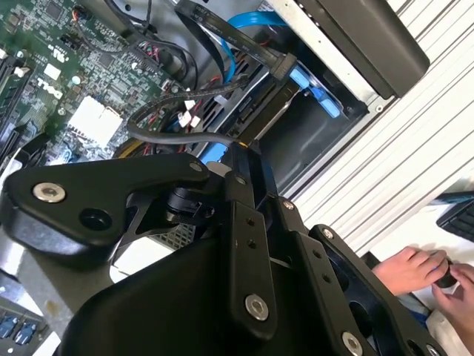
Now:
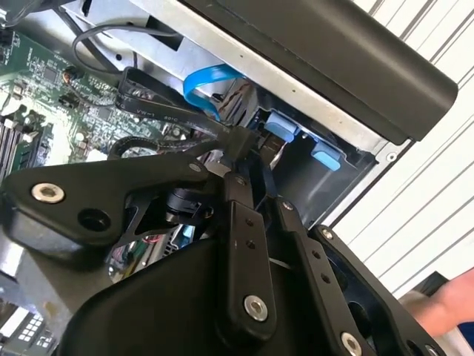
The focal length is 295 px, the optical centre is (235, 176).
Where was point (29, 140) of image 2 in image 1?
[20, 75]
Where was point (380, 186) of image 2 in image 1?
[342, 163]
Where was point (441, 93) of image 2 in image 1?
[419, 63]
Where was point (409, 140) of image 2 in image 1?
[393, 96]
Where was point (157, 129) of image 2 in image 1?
[156, 84]
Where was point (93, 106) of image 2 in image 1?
[96, 51]
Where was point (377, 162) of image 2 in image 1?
[368, 112]
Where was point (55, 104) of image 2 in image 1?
[53, 42]
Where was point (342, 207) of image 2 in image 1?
[335, 149]
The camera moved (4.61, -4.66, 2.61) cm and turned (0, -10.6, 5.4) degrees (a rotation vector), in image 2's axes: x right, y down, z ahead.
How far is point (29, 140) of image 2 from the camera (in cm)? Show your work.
Same point in image 1: (20, 75)
Lens distortion: small
Without the rotation = (20, 75) rotated by (0, 10.6, -5.4) degrees = (87, 102)
Disparity in x = 87 - 29 = 58 px
Pixels from centre = 87 - 235 = -148 px
Depth = (focal length * move right - pixels from centre * move ahead) / disparity = (295 * 4.61 - (-148) * 2.61) / 58 = (1359.95 - (-386.28)) / 58 = 1746.23 / 58 = 30.1 cm
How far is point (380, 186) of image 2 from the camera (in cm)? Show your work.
Same point in image 1: (342, 163)
Lens distortion: small
Without the rotation = (342, 163) rotated by (0, 10.6, -5.4) degrees = (407, 148)
Disparity in y = 148 - 186 = -38 px
Pixels from centre = 148 - 176 = -28 px
Depth = (focal length * move down - pixels from centre * move ahead) / disparity = (295 * (-4.66) - (-28) * 2.61) / (-38) = (-1374.7 - (-73.08)) / (-38) = -1301.62 / (-38) = 34.3 cm
